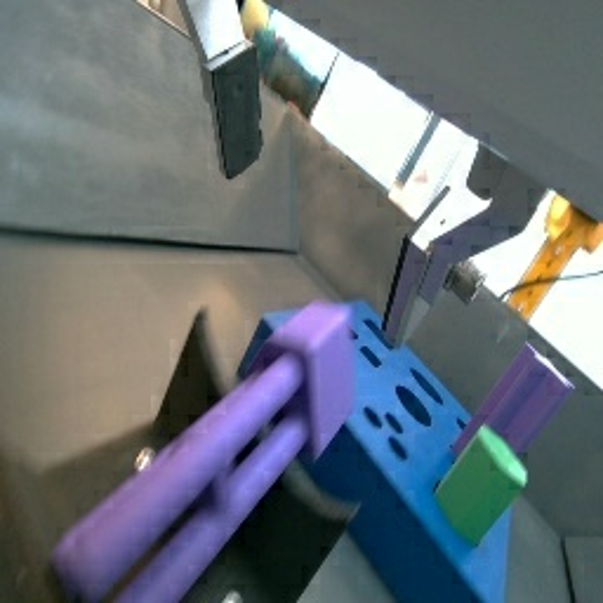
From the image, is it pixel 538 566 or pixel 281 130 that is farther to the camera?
pixel 281 130

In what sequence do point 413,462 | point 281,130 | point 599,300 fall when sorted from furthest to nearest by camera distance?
point 599,300, point 281,130, point 413,462

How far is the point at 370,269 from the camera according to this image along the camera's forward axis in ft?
1.995

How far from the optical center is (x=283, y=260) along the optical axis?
593mm

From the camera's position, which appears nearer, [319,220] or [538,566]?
[538,566]

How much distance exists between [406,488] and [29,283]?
0.962 feet

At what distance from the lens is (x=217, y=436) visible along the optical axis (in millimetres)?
147

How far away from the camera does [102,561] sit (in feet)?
0.366

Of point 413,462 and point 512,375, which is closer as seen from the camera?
point 413,462

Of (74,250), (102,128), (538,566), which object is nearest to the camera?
(74,250)

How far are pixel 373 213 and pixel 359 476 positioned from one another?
0.412 m

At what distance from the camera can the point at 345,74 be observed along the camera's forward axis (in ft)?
4.333

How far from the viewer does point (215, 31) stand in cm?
13.6

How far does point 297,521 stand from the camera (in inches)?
7.35

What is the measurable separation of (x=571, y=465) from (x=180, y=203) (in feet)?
1.835

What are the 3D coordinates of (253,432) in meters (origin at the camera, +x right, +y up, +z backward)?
(-0.018, -0.043, -0.160)

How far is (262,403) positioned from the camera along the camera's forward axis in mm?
165

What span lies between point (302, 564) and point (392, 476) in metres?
0.100

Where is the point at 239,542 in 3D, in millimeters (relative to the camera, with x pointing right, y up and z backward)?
(-31, -102, -206)

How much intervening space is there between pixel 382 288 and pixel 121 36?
435 millimetres

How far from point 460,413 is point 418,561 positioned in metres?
0.212

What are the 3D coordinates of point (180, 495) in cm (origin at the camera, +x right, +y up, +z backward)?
(-4.1, -5.3, -13.2)

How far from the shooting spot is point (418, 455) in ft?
0.996
